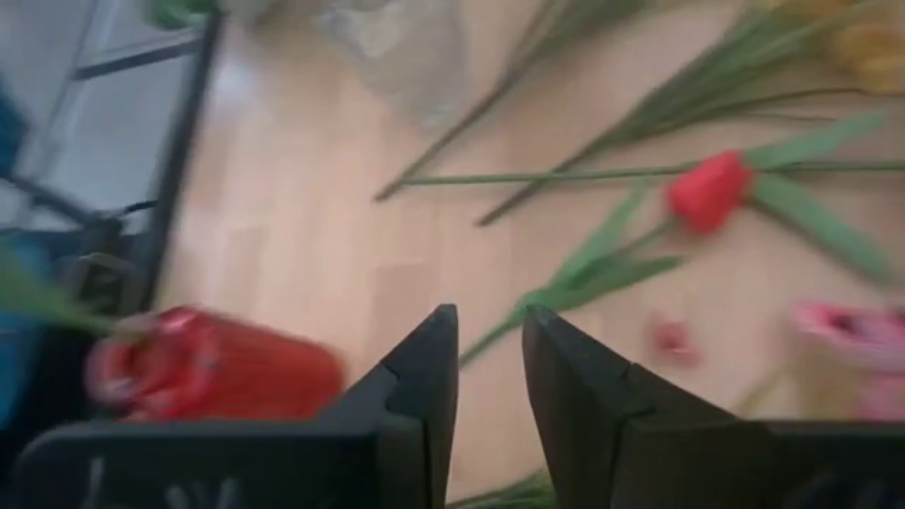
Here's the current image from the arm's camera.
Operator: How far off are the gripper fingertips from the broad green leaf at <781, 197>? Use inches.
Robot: That's about 8.8 in.
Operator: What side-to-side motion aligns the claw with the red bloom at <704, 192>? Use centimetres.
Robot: That's 11.8 cm to the right.
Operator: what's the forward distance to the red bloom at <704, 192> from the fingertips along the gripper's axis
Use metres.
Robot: Close to 0.132 m.
